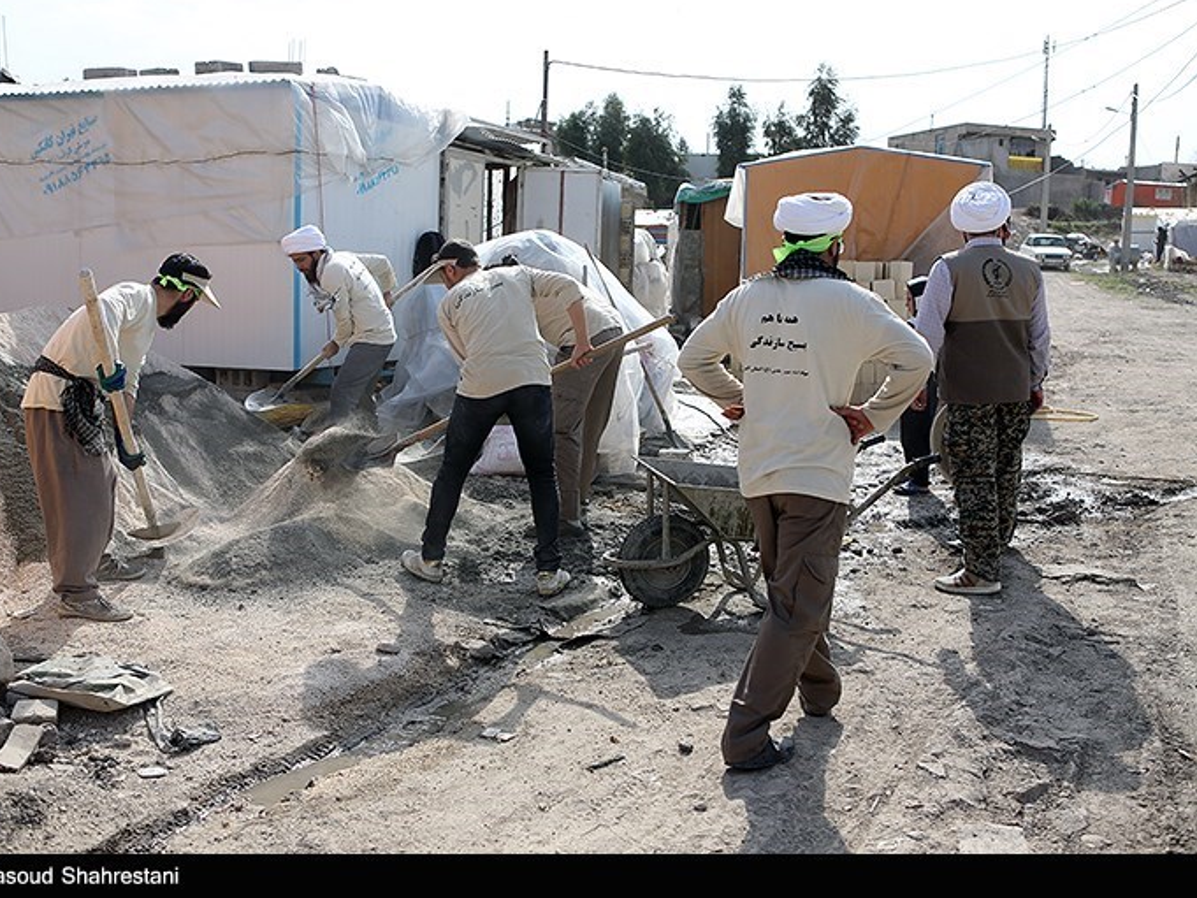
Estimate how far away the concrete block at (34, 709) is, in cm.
400.0
